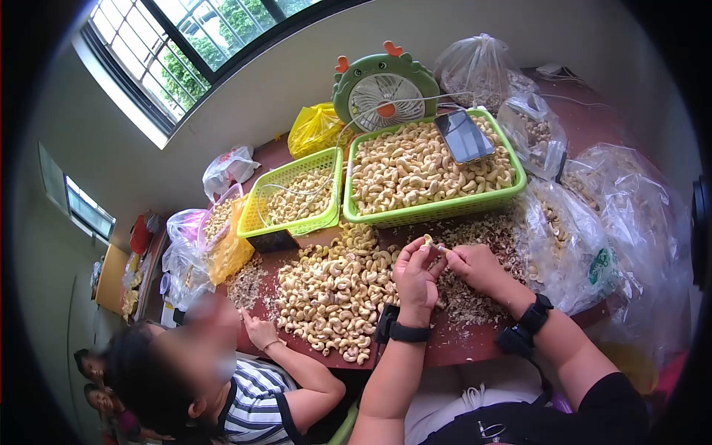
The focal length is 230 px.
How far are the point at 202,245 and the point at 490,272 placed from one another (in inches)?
35.97

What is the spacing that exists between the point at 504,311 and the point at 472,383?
8.02 inches

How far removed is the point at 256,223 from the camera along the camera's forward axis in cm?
64.6

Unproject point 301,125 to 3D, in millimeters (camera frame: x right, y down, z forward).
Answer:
(-201, -359, 682)

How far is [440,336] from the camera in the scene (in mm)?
343

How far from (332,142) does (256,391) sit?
66.7cm

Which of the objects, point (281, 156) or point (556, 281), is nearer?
point (556, 281)

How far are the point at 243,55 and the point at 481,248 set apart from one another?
4.208 feet

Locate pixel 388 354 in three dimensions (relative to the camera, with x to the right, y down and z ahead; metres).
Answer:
(0.040, 0.187, 0.316)

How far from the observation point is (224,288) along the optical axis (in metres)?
0.645

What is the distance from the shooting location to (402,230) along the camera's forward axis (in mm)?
479

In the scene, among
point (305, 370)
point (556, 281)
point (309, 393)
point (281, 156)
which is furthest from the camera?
point (281, 156)

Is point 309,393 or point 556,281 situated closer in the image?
point 556,281

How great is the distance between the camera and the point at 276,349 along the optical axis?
387 millimetres

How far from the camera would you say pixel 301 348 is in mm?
432

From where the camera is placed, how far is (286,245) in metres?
0.598

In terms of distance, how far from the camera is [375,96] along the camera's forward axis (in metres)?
0.475

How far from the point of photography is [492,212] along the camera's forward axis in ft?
1.336

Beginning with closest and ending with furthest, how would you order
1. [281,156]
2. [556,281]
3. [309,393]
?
[556,281], [309,393], [281,156]

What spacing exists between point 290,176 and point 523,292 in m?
0.668

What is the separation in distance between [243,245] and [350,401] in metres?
0.508

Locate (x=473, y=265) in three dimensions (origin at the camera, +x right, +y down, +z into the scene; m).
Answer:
(0.164, 0.047, 0.308)
